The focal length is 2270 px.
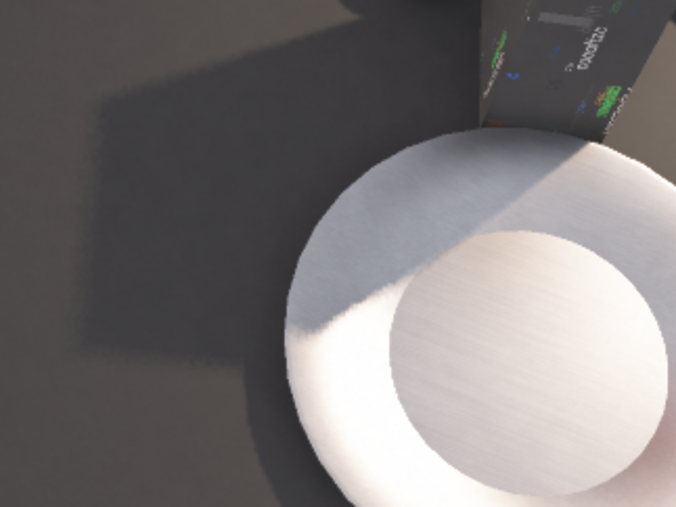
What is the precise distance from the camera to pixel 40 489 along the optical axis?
1.039m

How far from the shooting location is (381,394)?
3.538ft

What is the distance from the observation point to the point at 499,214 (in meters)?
1.130

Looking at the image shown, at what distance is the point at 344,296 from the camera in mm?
1092

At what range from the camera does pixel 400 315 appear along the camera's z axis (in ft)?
3.611
